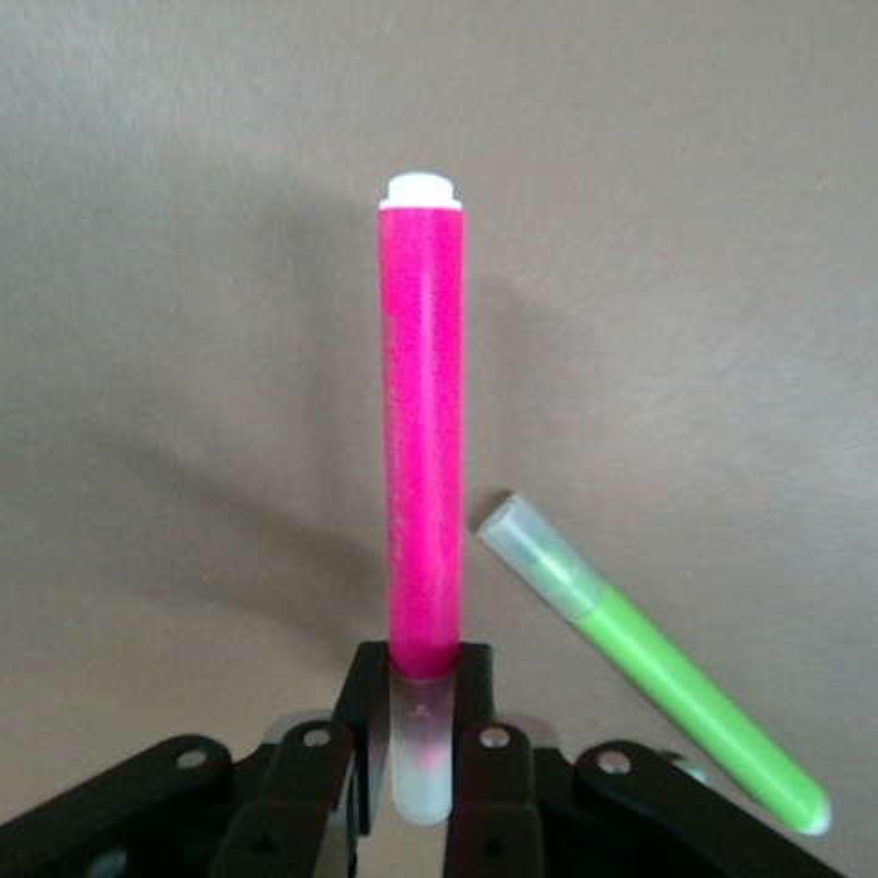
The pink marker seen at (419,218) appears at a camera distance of 11.9 cm.
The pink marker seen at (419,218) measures 1.4 cm across.
